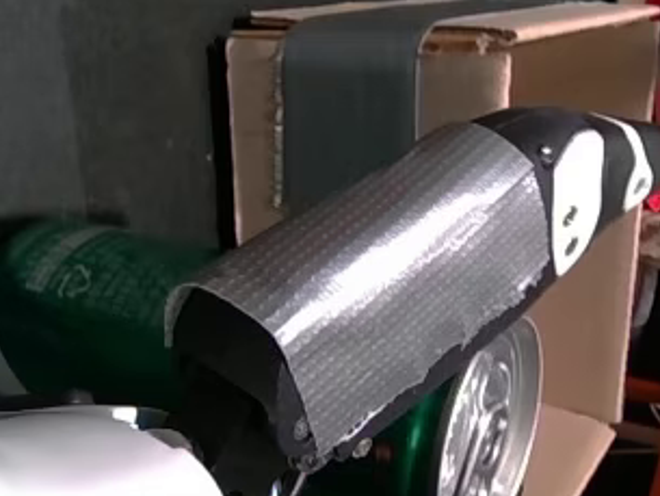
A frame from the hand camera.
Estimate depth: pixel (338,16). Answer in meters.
0.272

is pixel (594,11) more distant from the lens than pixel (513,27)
Yes

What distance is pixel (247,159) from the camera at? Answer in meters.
0.278

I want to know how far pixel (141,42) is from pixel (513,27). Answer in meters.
0.106

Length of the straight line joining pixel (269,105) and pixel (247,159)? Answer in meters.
0.020

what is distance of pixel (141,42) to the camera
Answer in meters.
0.252

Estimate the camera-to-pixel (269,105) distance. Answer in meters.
0.268

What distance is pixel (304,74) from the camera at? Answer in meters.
0.259

